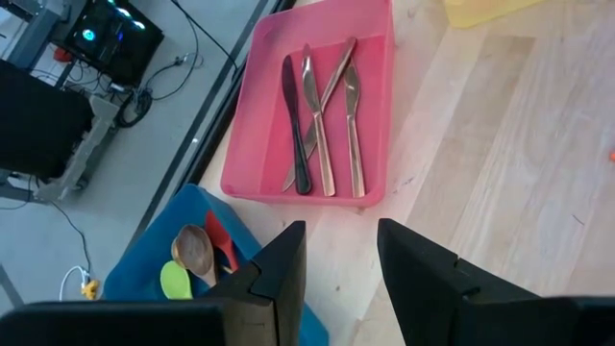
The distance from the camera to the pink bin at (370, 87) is 39.4 cm.
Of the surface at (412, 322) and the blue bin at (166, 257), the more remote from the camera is the blue bin at (166, 257).
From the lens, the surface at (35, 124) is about 179.5 cm away.
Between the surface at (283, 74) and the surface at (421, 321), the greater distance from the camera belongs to the surface at (283, 74).
